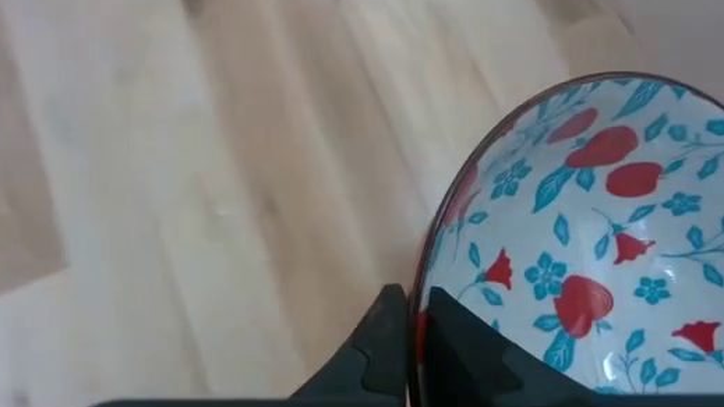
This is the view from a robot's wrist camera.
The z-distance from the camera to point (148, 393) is 19.6 cm.
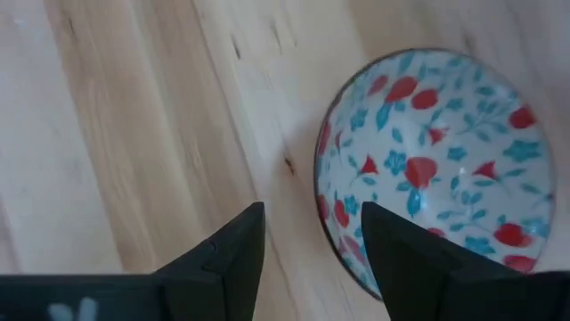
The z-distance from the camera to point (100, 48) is 16.1 cm.
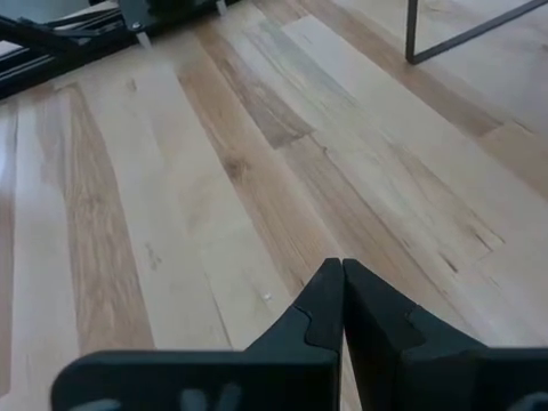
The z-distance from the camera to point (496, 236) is 21.9 cm.
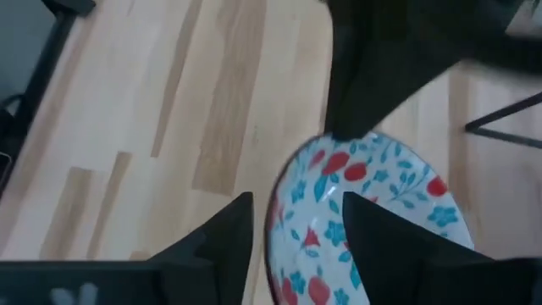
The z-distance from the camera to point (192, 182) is 30.8 cm.
